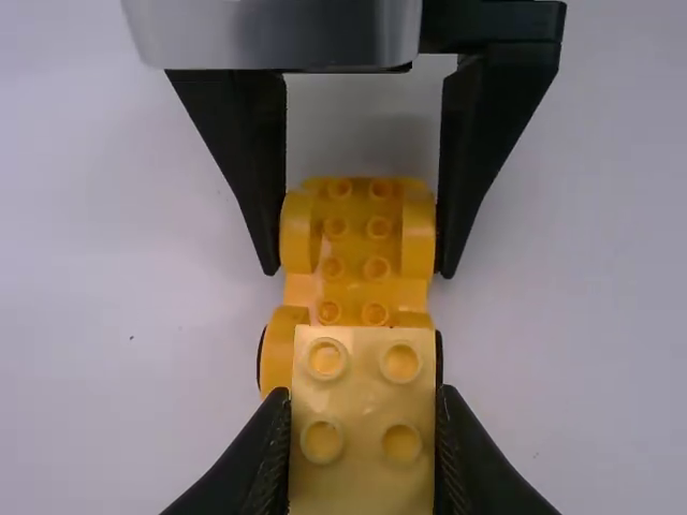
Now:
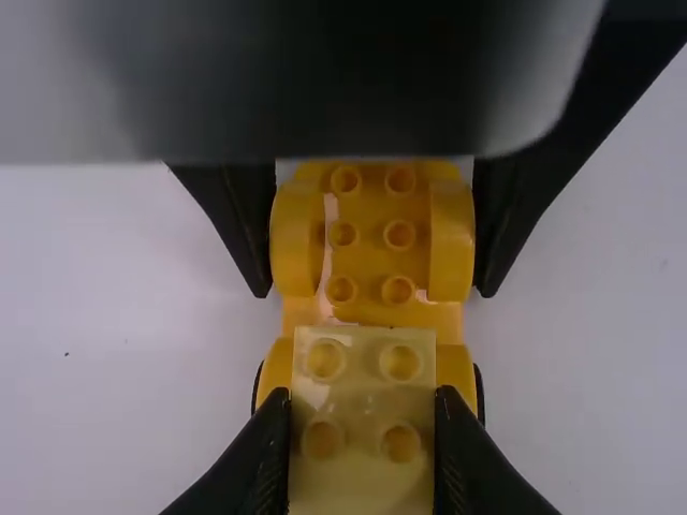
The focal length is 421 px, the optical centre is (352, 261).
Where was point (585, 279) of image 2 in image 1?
[549, 267]
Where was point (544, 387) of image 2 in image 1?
[521, 353]
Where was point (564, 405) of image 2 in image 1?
[538, 367]
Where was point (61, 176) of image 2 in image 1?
[130, 204]
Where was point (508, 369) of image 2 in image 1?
[491, 340]
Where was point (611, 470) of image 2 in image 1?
[580, 419]
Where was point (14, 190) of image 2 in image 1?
[93, 215]
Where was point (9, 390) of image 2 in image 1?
[79, 371]
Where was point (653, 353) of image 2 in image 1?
[607, 323]
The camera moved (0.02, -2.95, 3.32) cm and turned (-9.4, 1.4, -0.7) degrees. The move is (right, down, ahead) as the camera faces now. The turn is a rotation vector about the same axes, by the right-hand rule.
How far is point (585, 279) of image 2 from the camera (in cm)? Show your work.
Match in image 1: (549, 267)
Lens distortion: small
Without the rotation = (549, 267) rotated by (9.4, -1.4, 0.7) degrees = (539, 200)
Disparity in y = 200 - 279 = -79 px
Pixels from centre = 200 - 261 = -61 px
Depth = (focal length · move down - pixels from centre · move ahead) / disparity = (421 · (-2.95) - (-61) · 3.32) / (-79) = (-1241.95 - (-202.52)) / (-79) = -1039.43 / (-79) = 13.2 cm
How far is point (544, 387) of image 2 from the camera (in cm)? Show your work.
Match in image 1: (521, 353)
Lens distortion: small
Without the rotation = (521, 353) rotated by (9.4, -1.4, 0.7) degrees = (505, 284)
Disparity in y = 284 - 387 = -103 px
Pixels from centre = 284 - 261 = 23 px
Depth = (focal length · move down - pixels from centre · move ahead) / disparity = (421 · (-2.95) - 23 · 3.32) / (-103) = (-1241.95 - 76.36) / (-103) = -1318.31 / (-103) = 12.8 cm
